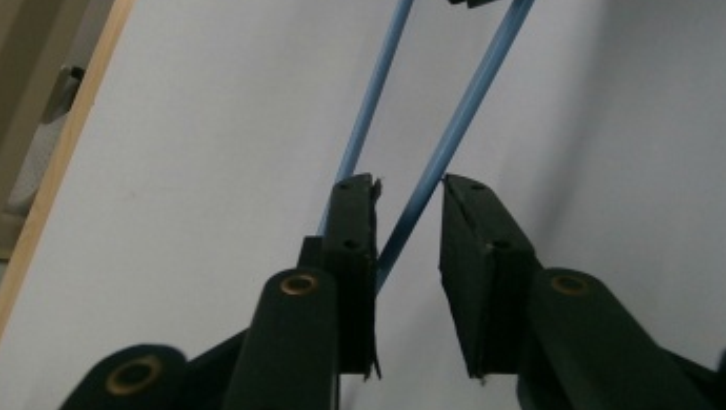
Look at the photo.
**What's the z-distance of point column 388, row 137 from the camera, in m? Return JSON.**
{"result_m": 0.170}

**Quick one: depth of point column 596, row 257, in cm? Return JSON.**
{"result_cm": 12.3}

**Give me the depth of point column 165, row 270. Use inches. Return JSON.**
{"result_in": 9.0}

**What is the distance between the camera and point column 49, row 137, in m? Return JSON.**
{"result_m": 1.513}

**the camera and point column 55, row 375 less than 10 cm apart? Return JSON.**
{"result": false}

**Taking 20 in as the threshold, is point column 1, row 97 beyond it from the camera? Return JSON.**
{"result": true}

